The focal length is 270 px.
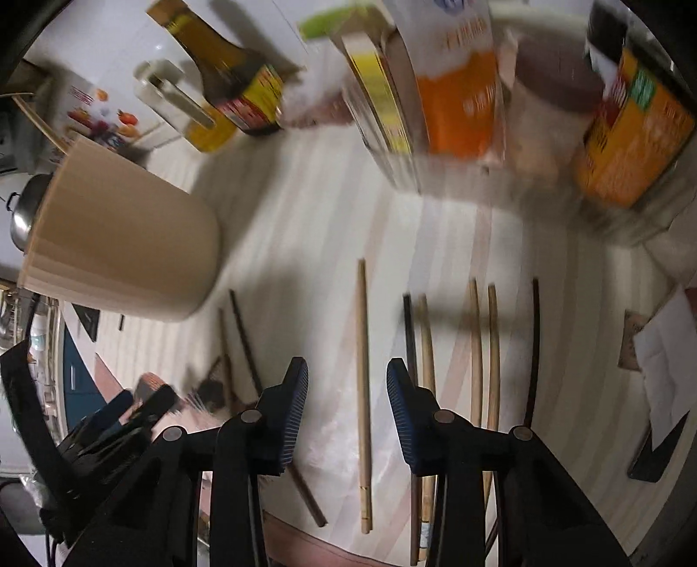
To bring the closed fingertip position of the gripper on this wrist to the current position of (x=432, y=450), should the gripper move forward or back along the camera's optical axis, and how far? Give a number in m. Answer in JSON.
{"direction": "back", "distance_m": 0.065}

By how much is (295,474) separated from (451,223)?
9.82 inches

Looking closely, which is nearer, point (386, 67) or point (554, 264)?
point (386, 67)

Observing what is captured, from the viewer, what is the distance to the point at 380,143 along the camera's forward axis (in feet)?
0.552

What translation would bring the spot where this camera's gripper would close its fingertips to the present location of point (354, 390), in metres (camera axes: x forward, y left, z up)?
(0.067, -0.004, -0.035)

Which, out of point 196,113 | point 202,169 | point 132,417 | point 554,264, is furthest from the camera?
point 202,169

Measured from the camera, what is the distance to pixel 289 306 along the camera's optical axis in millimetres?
227

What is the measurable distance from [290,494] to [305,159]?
0.329m

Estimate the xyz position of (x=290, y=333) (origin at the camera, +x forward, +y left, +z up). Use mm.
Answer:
(223, 48, -31)

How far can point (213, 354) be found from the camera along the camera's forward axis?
0.249 m

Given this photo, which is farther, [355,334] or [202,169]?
[202,169]

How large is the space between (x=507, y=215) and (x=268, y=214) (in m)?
0.218

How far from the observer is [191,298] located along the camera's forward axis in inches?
9.79

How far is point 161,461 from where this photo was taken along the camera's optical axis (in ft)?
0.172

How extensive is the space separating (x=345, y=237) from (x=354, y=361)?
10.1cm

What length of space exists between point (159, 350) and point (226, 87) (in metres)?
0.326

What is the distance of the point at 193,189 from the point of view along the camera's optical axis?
314 mm

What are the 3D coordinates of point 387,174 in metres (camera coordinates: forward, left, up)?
(0.205, -0.032, 0.101)

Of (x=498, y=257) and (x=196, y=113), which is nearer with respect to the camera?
(x=498, y=257)

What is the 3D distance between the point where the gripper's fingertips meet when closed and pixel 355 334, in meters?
0.075

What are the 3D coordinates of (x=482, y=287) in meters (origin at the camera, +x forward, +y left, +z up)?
(0.178, -0.097, 0.006)

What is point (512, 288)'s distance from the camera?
16.9cm

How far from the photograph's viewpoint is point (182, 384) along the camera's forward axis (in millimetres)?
260

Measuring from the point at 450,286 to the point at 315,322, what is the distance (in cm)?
10.9

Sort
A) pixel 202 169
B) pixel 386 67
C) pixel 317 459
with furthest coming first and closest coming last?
1. pixel 202 169
2. pixel 317 459
3. pixel 386 67

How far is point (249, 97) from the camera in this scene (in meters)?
0.214

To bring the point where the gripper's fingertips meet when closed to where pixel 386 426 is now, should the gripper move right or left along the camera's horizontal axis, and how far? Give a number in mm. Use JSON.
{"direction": "right", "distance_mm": 28}
